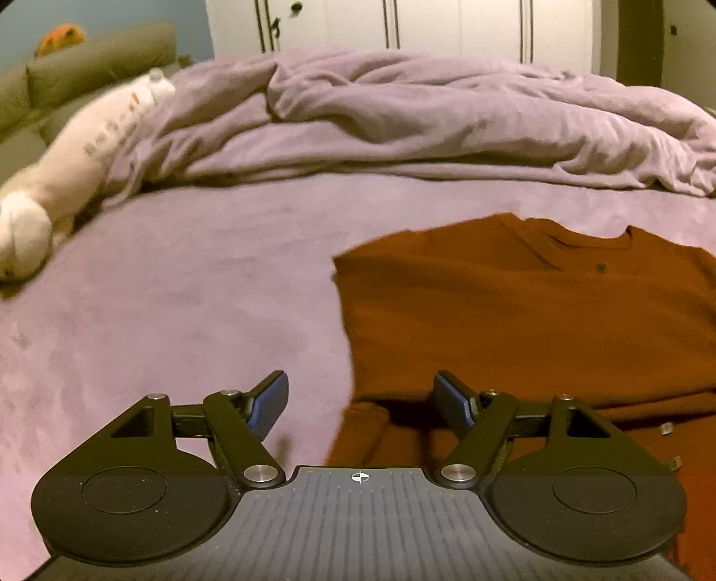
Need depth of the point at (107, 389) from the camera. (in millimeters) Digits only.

217

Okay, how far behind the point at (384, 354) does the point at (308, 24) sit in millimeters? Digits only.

1334

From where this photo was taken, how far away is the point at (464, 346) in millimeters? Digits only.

214

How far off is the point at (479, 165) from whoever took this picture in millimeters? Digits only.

433

